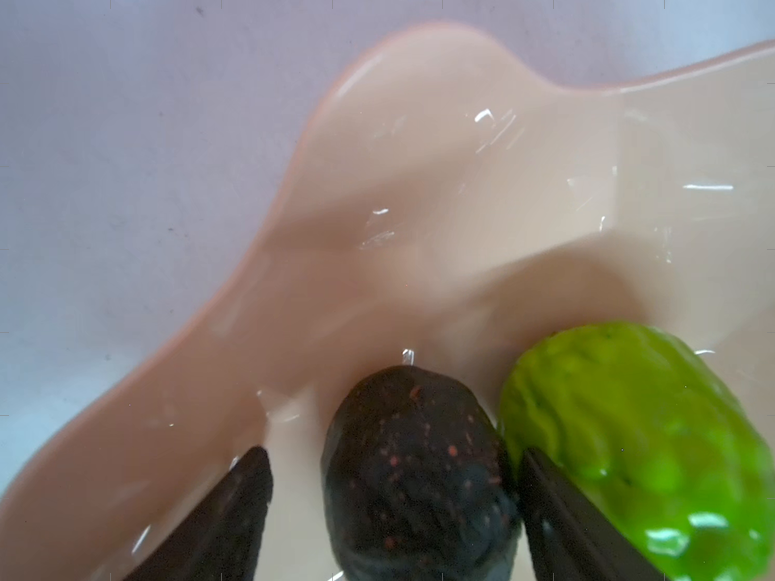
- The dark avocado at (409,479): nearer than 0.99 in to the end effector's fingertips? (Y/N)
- Y
